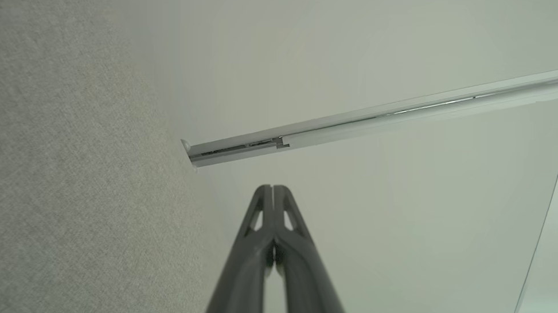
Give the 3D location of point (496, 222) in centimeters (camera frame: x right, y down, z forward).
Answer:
(70.2, 21.4, 87.5)

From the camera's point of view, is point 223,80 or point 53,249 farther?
point 223,80

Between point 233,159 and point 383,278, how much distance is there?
709 mm

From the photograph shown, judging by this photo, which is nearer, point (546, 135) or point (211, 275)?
point (211, 275)

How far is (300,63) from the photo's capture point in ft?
2.175

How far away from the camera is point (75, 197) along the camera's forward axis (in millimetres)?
188

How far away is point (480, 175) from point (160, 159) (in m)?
0.863

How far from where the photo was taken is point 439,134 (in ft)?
2.435

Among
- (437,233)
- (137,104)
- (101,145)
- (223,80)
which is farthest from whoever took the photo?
(437,233)

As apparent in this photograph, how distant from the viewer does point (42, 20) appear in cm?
20.0

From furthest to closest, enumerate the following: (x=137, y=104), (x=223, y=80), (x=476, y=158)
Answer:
(x=476, y=158) > (x=223, y=80) > (x=137, y=104)

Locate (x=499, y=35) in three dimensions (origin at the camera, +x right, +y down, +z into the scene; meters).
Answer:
(0.499, -0.277, 0.634)

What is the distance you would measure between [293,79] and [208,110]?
0.224 m

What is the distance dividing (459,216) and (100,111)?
3.228 feet

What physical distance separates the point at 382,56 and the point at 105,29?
565 mm

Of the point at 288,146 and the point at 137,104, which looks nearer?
the point at 137,104

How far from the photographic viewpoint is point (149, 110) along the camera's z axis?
0.334 meters

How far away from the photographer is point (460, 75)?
675 mm

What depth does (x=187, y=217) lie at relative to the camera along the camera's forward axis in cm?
35.3

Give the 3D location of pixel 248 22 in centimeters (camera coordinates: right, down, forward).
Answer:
(-6.5, -29.1, 62.2)

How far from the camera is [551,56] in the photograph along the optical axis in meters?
0.648

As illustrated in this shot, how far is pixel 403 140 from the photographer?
749 millimetres

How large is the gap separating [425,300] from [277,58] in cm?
105.8
